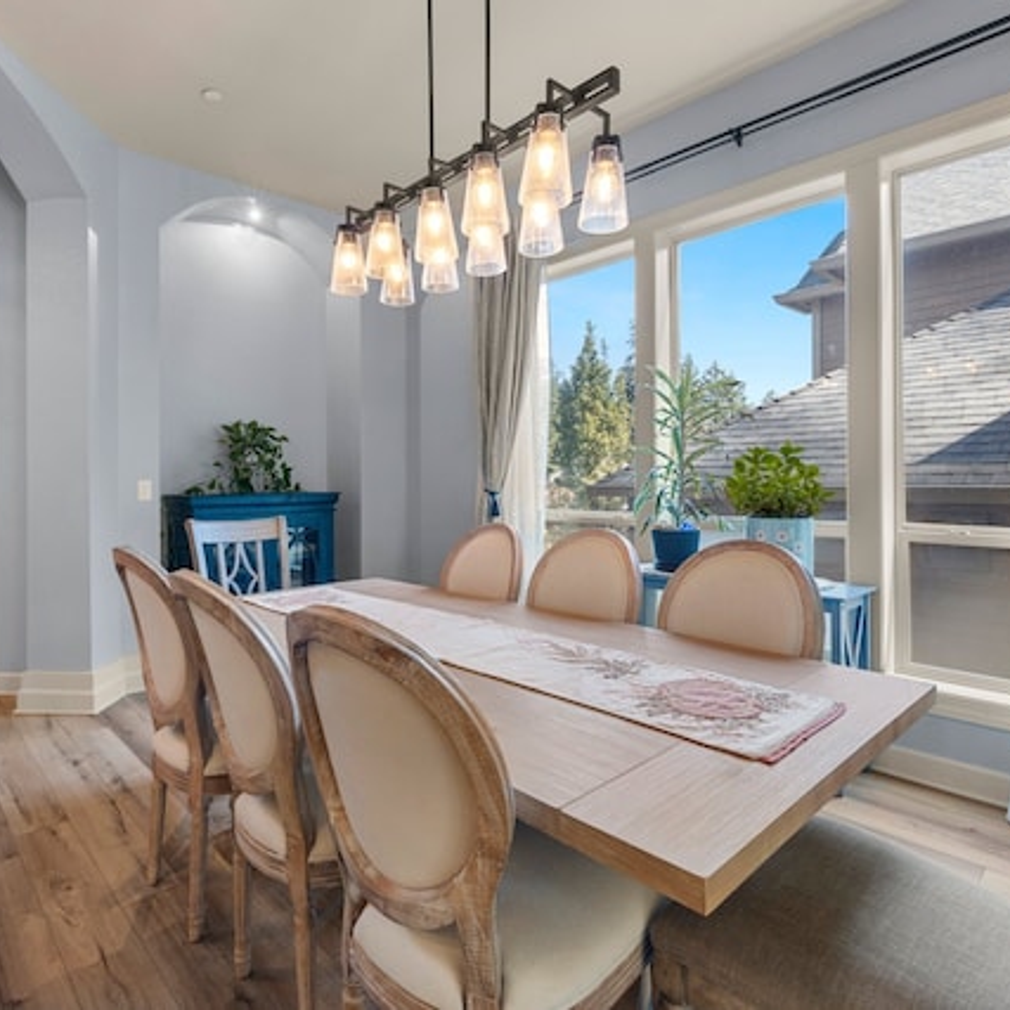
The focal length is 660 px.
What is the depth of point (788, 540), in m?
2.432
